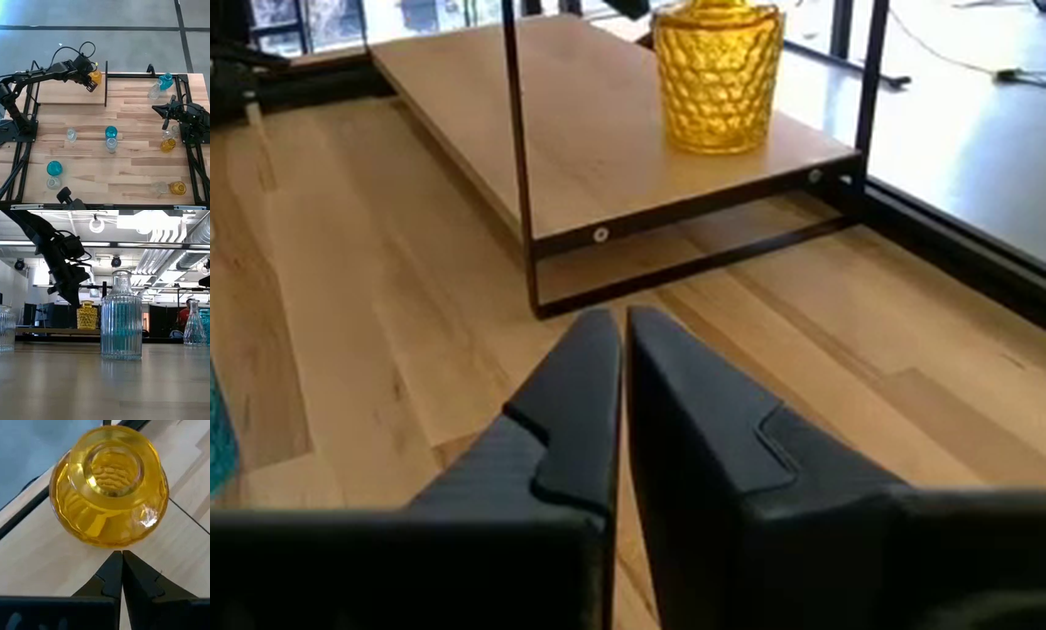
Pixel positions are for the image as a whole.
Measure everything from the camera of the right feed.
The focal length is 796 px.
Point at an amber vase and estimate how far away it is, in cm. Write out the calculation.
Location: (721, 55)
Opposite edges: (657, 55), (779, 55)
Size in the image = 779 - 657 = 122 px
Actual size ≈ 6.7 cm
Depth = focal length * actual size / size in the image = 796 * 6.7 / 122 = 43.7 cm
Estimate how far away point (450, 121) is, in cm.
53.0
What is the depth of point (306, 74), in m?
0.76
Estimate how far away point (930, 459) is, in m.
0.30
